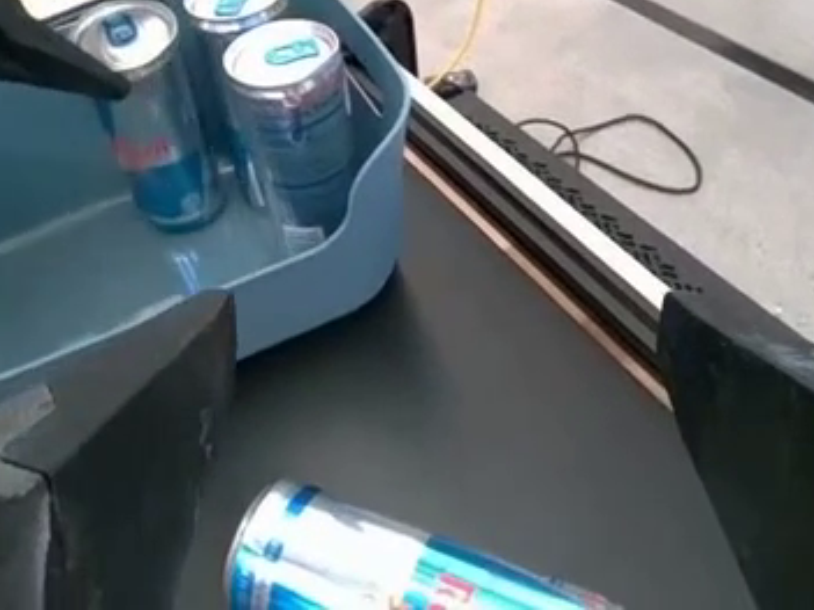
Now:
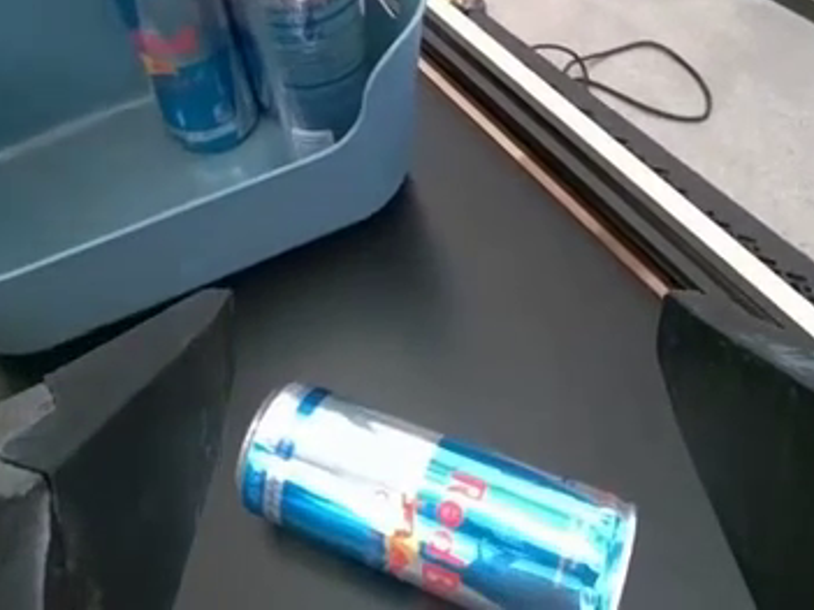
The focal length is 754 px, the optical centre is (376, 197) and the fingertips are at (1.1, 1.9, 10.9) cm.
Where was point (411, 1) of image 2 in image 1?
[395, 103]
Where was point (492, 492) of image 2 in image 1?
[480, 595]
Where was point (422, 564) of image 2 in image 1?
out of view
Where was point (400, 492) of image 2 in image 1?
[387, 595]
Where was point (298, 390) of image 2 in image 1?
[287, 489]
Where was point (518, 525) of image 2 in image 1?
out of view
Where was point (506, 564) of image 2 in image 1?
out of view
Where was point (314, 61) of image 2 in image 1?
[303, 162]
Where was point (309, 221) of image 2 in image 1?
[300, 314]
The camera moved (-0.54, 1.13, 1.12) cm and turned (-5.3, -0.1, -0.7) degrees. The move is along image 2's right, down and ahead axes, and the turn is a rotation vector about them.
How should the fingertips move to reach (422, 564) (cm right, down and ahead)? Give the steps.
In image 1: out of view, so can't triangulate
Depth by eye ≈ 25.4 cm
Right of the camera = (x − centre x) × depth ÷ focal length = (422 − 376) × 25.4 ÷ 754 = 1.5 cm
Down from the camera = (y − centre y) × depth ÷ focal length = (564 − 197) × 25.4 ÷ 754 = 12.4 cm
From the fingertips = (right, down, depth) − fingertips = (1.5, 12.4, 25.4) − (1.1, 1.9, 10.9) = (0.4, 10.5, 14.5) cm
Would closing now pinch that exact spot? no
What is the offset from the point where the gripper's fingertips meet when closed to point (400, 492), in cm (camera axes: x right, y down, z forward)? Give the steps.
In image 1: (387, 595)
Lens distortion: small, but the parallax is too slight for a reliable depth
Depth by eye ≈ 25.6 cm
Right of the camera = (x − centre x) × depth ÷ focal length = (400 − 376) × 25.6 ÷ 754 = 0.8 cm
Down from the camera = (y − centre y) × depth ÷ focal length = (492 − 197) × 25.6 ÷ 754 = 10.0 cm
From the fingertips = (right, down, depth) − fingertips = (0.8, 10.0, 25.6) − (1.1, 1.9, 10.9) = (-0.3, 8.1, 14.7) cm
Would closing now pinch that exact spot? no
